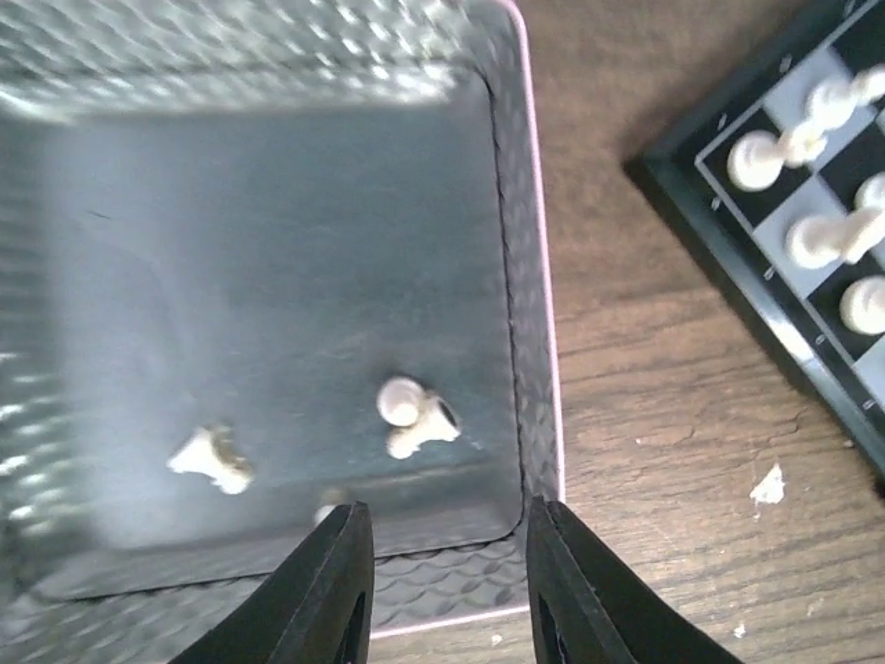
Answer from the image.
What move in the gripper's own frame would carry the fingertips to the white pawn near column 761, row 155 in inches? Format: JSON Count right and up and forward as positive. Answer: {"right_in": 4.1, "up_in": 2.0, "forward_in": 4.6}
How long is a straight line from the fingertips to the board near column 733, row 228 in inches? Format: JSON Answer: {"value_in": 6.1}
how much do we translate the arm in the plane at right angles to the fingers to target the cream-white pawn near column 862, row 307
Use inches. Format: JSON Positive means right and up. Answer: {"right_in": 5.8, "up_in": 0.0}
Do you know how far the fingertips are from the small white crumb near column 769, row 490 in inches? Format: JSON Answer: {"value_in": 6.9}
